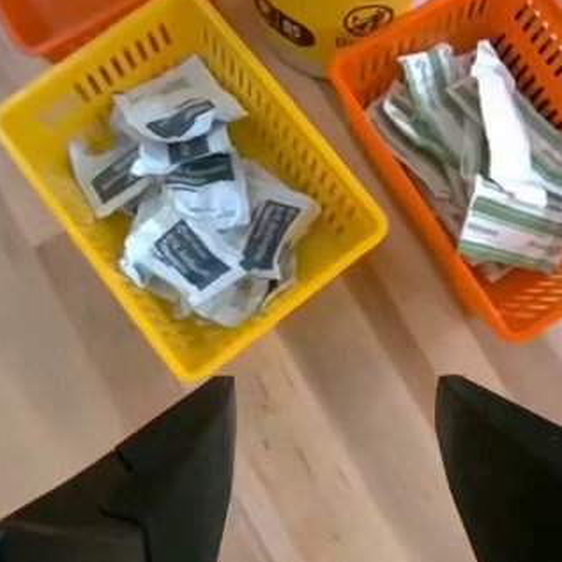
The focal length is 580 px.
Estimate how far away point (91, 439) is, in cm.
29.2
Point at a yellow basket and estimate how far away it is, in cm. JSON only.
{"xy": [57, 112], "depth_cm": 27.2}
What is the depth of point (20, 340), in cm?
29.8
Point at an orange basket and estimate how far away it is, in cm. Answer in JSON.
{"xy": [513, 13], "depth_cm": 28.5}
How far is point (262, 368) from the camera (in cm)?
29.7
